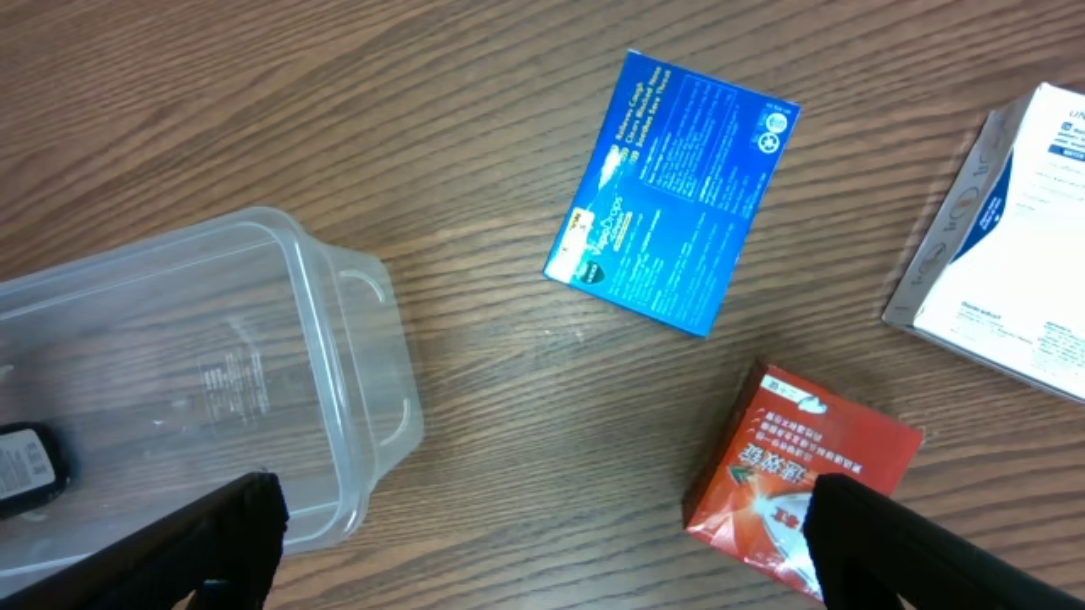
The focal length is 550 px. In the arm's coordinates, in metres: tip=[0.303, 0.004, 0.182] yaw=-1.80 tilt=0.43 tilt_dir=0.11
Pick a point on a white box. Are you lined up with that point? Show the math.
White box: at (989, 293)
Where the gripper would land: (596, 362)
Offset right in the image ≈ 0.163 m
Offset up in the image ≈ 0.036 m
Image right, in the arm's axes = (cos(yaw), sin(yaw)) = (cos(-1.80), sin(-1.80)) = (-0.227, -0.974)
Image up, in the arm's axes = (-sin(yaw), cos(yaw)) = (0.974, -0.227)
Move = offset right × image right + offset up × image up = 0.163 × (-0.227, -0.974) + 0.036 × (0.974, -0.227) = (-0.002, -0.167) m
Goal = tip + move = (0.303, 0.004) + (-0.002, -0.167) = (0.301, -0.163) m
Distance to move = √((-0.002)² + (-0.167)²) = 0.167 m
Lined up (within 0.02 m)? 0.167 ≥ 0.02, so no
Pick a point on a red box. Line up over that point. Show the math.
Red box: at (804, 434)
Where the gripper would land: (596, 362)
Offset right in the image ≈ 0.093 m
Offset up in the image ≈ -0.026 m
Image right, in the arm's axes = (cos(yaw), sin(yaw)) = (cos(-1.80), sin(-1.80)) = (-0.227, -0.974)
Image up, in the arm's axes = (-sin(yaw), cos(yaw)) = (0.974, -0.227)
Move = offset right × image right + offset up × image up = 0.093 × (-0.227, -0.974) + (-0.026) × (0.974, -0.227) = (-0.046, -0.085) m
Goal = tip + move = (0.303, 0.004) + (-0.046, -0.085) = (0.257, -0.081) m
Distance to move = √((-0.046)² + (-0.085)²) = 0.097 m
Lined up to begin with (within 0.02 m)? 0.097 ≥ 0.02, so no
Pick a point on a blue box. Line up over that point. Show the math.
Blue box: at (695, 134)
Where the gripper would land: (596, 362)
Offset right in the image ≈ 0.047 m
Offset up in the image ≈ 0.108 m
Image right, in the arm's axes = (cos(yaw), sin(yaw)) = (cos(-1.80), sin(-1.80)) = (-0.227, -0.974)
Image up, in the arm's axes = (-sin(yaw), cos(yaw)) = (0.974, -0.227)
Move = offset right × image right + offset up × image up = 0.047 × (-0.227, -0.974) + 0.108 × (0.974, -0.227) = (0.095, -0.070) m
Goal = tip + move = (0.303, 0.004) + (0.095, -0.070) = (0.398, -0.066) m
Distance to move = √(0.095² + (-0.070)²) = 0.118 m
Lined up to begin with (within 0.02 m)? 0.118 ≥ 0.02, so no
